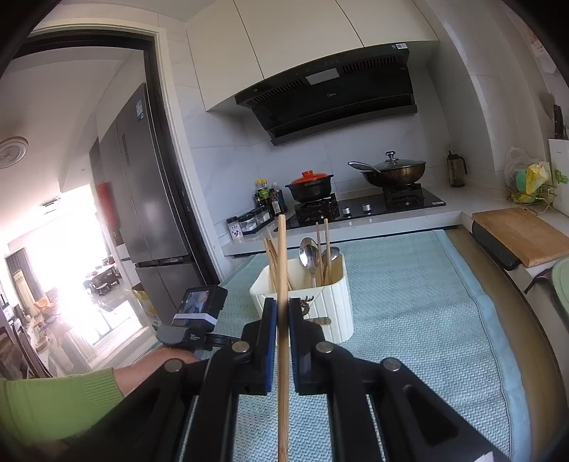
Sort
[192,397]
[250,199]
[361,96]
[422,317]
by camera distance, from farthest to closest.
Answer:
1. [250,199]
2. [361,96]
3. [422,317]
4. [192,397]

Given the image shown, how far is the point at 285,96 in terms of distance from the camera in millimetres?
957

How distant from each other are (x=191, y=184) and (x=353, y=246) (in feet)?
2.358

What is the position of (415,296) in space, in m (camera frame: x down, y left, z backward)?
(0.106, -0.280, -0.383)

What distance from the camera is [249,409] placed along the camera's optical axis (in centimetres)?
26.0

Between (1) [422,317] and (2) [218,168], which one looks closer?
(1) [422,317]

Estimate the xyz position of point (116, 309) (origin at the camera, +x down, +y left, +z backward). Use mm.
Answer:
(1251, 3219, -3256)

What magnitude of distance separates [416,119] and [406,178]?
0.525 metres

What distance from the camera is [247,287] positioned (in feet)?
2.207

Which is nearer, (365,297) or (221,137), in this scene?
(365,297)

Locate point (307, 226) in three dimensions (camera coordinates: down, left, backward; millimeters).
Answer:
(-79, -111, -901)

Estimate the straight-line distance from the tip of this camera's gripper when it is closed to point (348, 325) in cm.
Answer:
25.6

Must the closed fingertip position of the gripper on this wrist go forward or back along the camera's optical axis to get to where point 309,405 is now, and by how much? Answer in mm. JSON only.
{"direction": "forward", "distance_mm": 116}

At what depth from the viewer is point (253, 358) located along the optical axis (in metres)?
0.074

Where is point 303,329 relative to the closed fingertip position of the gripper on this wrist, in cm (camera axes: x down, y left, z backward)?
(0.0, -0.9, 4.0)

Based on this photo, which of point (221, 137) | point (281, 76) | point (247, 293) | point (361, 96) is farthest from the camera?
point (221, 137)

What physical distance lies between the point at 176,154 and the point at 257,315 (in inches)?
30.72

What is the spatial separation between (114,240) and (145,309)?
1114 mm

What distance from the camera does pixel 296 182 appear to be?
1.023 meters

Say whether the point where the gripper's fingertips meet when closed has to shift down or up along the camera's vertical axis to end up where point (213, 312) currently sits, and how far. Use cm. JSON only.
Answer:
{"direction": "down", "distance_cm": 6.2}

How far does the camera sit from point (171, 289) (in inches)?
50.54

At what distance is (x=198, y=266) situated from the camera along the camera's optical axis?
1052mm

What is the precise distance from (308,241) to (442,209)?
581mm

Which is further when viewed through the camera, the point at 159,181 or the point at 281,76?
the point at 159,181

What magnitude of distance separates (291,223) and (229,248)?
311 millimetres

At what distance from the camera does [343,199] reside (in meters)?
1.260

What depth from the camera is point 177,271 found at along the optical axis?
3.842 ft
